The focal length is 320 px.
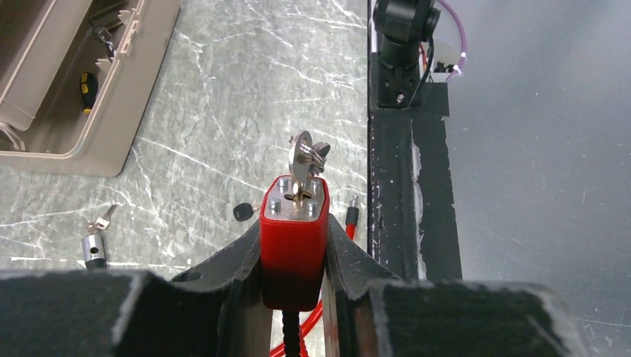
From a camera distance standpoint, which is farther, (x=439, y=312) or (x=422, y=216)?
(x=422, y=216)

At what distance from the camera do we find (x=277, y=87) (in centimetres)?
56.6

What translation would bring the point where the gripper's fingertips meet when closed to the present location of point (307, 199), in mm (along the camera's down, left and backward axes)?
(-12, -4, 58)

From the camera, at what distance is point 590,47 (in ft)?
1.763

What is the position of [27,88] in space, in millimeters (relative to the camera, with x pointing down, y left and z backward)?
(-119, 371, -410)

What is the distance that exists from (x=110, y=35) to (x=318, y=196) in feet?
2.159

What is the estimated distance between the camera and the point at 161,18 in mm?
587

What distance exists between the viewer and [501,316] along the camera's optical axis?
0.032 meters

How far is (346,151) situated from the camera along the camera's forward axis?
507 millimetres

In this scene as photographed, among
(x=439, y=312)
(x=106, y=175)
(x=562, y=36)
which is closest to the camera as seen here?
(x=439, y=312)

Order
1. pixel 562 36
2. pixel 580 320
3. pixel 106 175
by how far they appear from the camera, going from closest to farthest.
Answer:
pixel 580 320 < pixel 106 175 < pixel 562 36

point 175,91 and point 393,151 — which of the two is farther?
point 175,91

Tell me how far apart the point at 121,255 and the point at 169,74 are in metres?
0.336

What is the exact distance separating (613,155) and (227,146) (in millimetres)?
585

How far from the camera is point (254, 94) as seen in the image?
0.565 metres

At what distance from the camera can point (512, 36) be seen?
558 mm

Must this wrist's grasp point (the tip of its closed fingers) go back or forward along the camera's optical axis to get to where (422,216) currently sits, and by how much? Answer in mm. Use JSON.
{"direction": "forward", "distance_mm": 304}

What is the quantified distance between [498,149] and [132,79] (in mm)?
587

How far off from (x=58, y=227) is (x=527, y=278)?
2.267 feet

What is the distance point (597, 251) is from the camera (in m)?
0.417

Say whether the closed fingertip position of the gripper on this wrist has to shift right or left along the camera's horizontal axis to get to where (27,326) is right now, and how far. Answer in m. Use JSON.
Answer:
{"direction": "left", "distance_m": 0.022}

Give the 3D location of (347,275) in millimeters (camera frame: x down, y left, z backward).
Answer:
(23, -8, -77)

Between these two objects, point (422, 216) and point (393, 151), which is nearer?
point (422, 216)

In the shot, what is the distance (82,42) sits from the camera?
56.9 cm

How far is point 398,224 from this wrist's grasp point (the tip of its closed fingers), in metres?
0.333

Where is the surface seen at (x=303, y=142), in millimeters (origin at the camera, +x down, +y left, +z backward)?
(-11, 3, -97)

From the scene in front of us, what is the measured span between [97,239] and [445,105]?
576mm
